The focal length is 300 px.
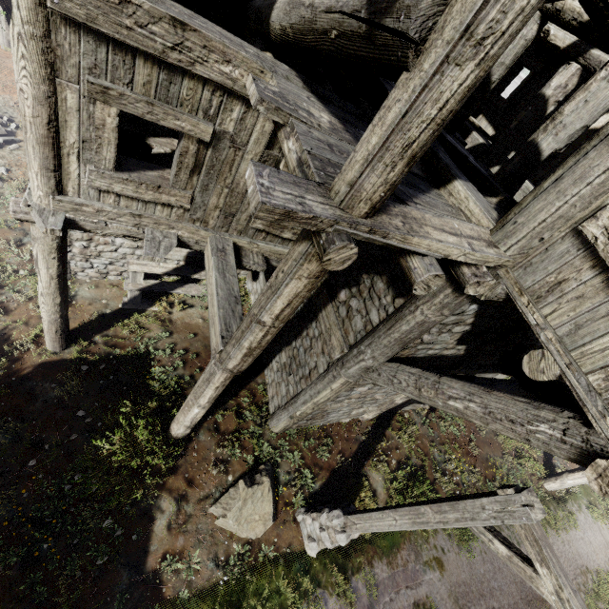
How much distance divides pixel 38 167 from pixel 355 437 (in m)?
8.38

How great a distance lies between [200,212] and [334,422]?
6103 millimetres

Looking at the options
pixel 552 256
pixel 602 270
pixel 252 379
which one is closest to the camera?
pixel 602 270

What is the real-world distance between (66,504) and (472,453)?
34.3 ft

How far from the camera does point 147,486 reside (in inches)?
234

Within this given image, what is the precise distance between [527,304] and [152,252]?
511 cm

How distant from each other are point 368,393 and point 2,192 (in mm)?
12609

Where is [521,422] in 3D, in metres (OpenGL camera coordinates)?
(2.23, -1.21, -3.12)

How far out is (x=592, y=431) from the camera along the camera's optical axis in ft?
8.83

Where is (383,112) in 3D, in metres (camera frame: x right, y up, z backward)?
(0.52, 1.26, -2.00)

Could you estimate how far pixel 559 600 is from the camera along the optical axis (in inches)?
122

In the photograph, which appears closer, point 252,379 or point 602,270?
point 602,270

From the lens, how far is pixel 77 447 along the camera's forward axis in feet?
19.8

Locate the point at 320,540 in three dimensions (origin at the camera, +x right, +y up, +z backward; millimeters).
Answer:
(313, -4717, -6074)

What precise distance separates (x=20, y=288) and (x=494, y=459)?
14552mm

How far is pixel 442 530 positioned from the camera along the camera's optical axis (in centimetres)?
759

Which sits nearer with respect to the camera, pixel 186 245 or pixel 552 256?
pixel 552 256

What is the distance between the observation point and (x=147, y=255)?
4.79 meters

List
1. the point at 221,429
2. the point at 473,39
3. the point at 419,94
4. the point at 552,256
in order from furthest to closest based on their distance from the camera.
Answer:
the point at 221,429, the point at 552,256, the point at 419,94, the point at 473,39

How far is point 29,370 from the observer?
6.64 meters

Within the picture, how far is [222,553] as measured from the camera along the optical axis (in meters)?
5.82

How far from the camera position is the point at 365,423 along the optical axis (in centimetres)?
859

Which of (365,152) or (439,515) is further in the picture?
(439,515)
